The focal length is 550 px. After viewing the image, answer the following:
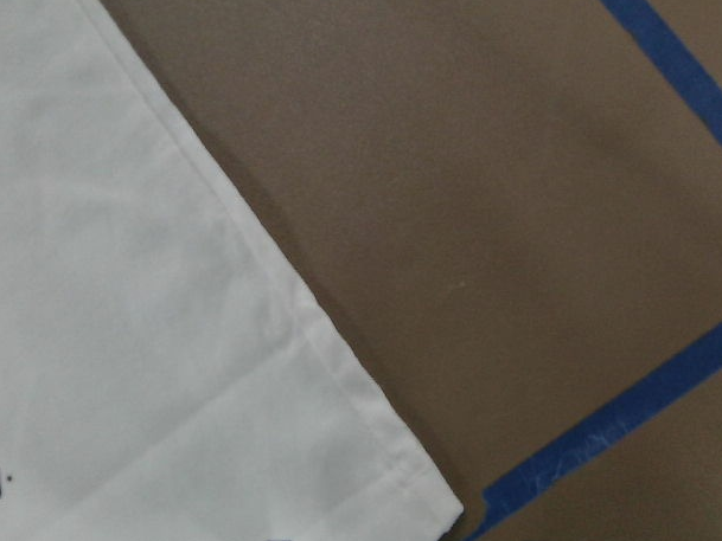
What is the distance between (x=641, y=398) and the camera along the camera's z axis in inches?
6.10

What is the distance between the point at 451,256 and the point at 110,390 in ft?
0.369

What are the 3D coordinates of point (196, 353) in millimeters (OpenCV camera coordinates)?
(-50, 25, 168)

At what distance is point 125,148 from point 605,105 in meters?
0.148

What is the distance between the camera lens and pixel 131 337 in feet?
0.559

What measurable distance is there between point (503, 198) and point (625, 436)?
76 millimetres

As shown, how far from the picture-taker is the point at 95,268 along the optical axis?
173 millimetres

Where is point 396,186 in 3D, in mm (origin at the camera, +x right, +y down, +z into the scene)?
(11, -26, 166)

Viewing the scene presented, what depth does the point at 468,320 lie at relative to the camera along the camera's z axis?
0.530 feet

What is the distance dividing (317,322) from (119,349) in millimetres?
63

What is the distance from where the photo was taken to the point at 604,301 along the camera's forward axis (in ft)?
0.517

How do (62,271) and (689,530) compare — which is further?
(62,271)

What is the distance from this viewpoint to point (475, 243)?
163mm

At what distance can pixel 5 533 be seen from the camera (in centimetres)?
17.0

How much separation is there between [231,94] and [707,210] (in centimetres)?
14.6

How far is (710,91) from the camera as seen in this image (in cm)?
15.8

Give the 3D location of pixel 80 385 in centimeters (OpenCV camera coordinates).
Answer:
(-8.8, 3.6, 17.1)

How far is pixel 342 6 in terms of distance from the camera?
0.171m

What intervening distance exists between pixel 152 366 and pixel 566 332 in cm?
12.4

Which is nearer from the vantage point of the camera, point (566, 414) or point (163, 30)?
point (566, 414)
